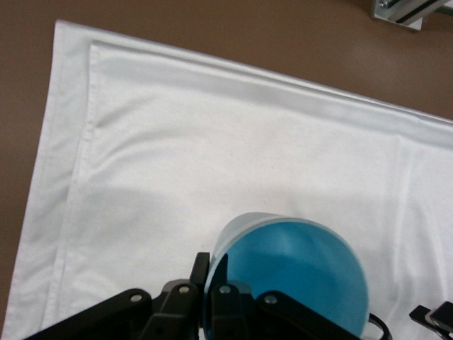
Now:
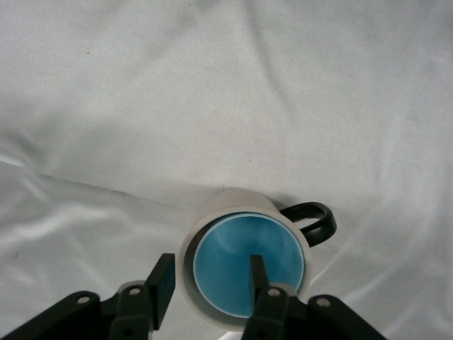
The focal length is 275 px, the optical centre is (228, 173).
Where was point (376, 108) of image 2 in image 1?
[383, 243]
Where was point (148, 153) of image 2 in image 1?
hidden
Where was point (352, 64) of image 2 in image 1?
[365, 220]
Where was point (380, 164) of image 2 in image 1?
[391, 276]
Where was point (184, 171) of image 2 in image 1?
hidden
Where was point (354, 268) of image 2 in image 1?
out of view
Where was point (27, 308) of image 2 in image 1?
out of view
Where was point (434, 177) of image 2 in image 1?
[422, 277]
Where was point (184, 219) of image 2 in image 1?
out of view
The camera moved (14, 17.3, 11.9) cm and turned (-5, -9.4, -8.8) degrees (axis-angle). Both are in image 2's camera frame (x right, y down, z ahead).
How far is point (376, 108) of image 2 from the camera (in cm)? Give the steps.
In image 1: (383, 243)
Lens distortion: small
Corrected for the turn = (383, 243) rotated by (5, 9.4, 8.8) degrees = (432, 253)
Disparity in y = 253 − 108 = 145 px
Pixels from centre = 253 − 173 = 80 px
Depth = (focal length × move down − pixels from centre × move ahead) / disparity = (275 × 17.3 − 80 × 11.9) / 145 = (4757.5 − 952) / 145 = 3805.5 / 145 = 26.2 cm
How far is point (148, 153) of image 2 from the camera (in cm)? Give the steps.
In image 1: hidden, so can't triangulate
Depth ≈ 26.2 cm
